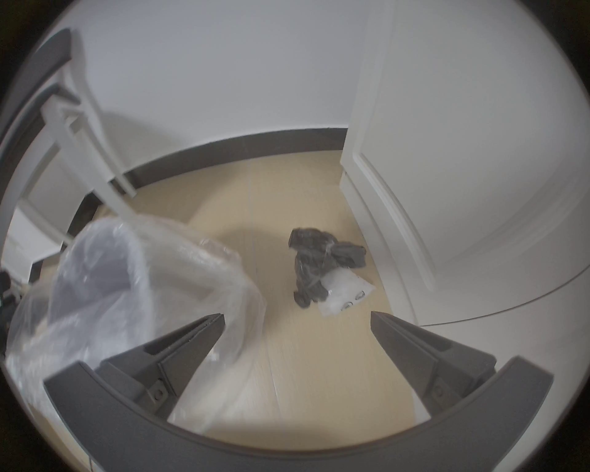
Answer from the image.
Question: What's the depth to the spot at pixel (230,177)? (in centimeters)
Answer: Depth: 46.7 cm.

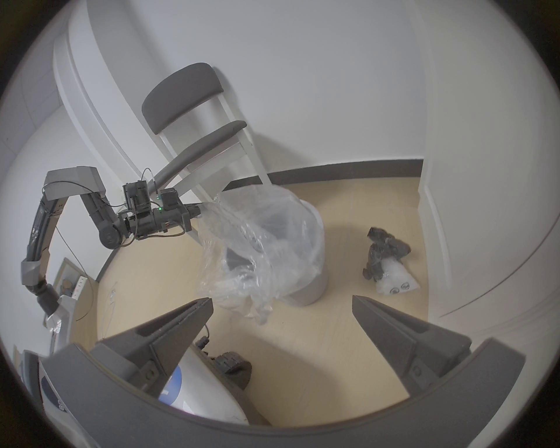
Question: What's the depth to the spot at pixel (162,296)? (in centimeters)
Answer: Depth: 66.1 cm.

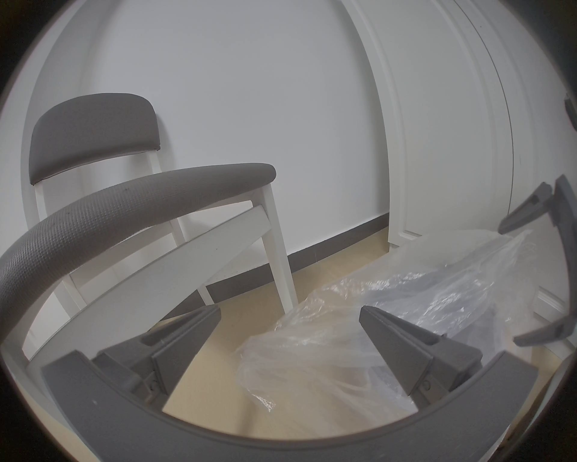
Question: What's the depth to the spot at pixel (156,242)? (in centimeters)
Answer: Depth: 43.3 cm.

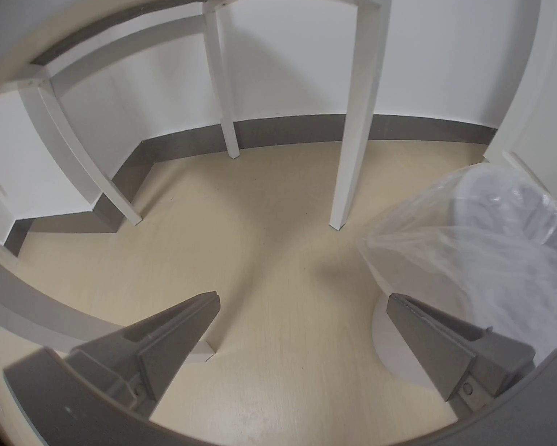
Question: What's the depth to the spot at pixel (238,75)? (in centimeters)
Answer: Depth: 38.8 cm.

